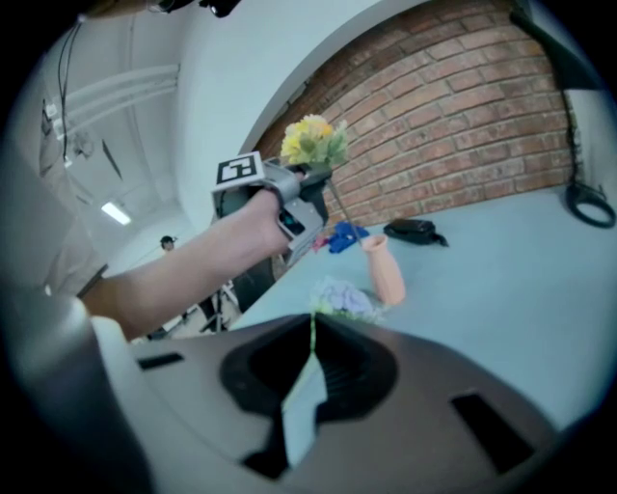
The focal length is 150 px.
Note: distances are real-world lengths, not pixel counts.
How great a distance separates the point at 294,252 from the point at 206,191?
1.715 metres

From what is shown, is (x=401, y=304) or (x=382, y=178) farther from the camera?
(x=382, y=178)

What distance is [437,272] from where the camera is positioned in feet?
0.797

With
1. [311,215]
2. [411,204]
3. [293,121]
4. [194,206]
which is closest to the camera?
[311,215]

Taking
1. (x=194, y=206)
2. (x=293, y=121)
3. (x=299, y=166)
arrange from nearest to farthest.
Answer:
1. (x=299, y=166)
2. (x=293, y=121)
3. (x=194, y=206)

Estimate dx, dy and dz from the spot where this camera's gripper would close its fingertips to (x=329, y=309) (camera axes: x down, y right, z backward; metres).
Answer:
(0.065, 0.038, -0.132)

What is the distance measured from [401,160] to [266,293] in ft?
2.343

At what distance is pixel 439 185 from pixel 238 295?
1.459m

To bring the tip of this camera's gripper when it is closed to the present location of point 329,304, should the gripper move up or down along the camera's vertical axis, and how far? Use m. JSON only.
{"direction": "down", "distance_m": 0.057}

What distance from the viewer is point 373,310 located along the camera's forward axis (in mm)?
233

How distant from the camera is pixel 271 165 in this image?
162 millimetres

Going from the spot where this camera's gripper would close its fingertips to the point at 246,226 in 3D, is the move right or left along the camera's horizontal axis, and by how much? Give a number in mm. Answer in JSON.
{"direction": "left", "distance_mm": 61}

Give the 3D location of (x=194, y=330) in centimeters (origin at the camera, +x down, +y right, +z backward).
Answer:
(199.0, -263.3, -240.7)

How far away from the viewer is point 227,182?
0.143 metres

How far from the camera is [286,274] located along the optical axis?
0.630 meters

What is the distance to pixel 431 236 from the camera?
1.000ft

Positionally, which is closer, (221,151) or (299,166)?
(299,166)

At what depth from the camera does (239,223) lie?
139 mm

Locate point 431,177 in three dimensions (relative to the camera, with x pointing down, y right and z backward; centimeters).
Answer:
(-21.9, 40.5, -38.2)

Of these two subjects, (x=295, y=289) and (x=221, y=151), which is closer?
(x=295, y=289)

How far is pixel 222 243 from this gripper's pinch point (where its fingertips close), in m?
0.100

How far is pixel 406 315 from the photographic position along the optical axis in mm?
211

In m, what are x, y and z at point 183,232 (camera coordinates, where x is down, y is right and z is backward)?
(-0.287, -3.785, -3.447)

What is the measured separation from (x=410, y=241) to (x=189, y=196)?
10.081 feet

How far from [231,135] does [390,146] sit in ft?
2.632

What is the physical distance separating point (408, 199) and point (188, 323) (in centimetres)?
477.1

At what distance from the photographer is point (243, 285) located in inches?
44.70
